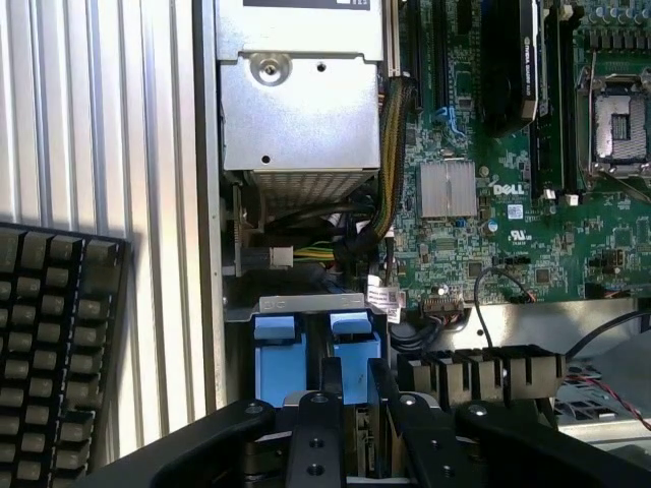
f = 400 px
Compare the depth of the point at column 606, row 43 and the disk at column 354, row 370. Which is farther?
Answer: point at column 606, row 43
Measure the straight-line distance from the point at column 313, row 429 to the disk at column 354, row 370. Use cm.
Answer: 8.3
The point at column 606, row 43 to the point at column 425, row 447, how far? Use cm.
Answer: 38.4
Which of the point at column 425, row 447 and the point at column 314, row 212 is at the greater distance from the camera?
Answer: point at column 314, row 212
For this image, is the point at column 152, row 414 less than 10 cm away from the camera? Write 1 for yes and 0 for no.
Answer: 0
what depth is the point at column 36, row 173 at
Use cm.
Answer: 30.9
I need to know which is nearer the camera, the point at column 313, row 429 or the point at column 163, row 202.
Answer: point at column 313, row 429
